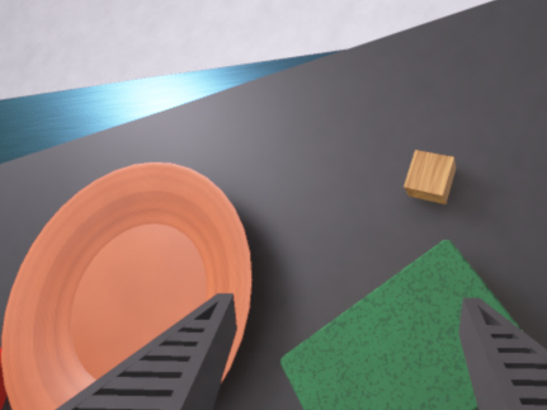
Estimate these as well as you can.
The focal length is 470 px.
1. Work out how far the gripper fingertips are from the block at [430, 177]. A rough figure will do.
157 millimetres.
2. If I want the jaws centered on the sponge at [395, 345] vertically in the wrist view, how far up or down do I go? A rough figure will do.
You need 75 millimetres down.
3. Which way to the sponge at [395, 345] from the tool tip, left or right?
I'm going with right.
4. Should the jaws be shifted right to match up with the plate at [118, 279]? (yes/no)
no
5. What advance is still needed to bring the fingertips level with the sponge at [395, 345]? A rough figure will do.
Something like 72 millimetres.
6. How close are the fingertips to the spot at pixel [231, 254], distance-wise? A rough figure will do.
Close to 181 millimetres.
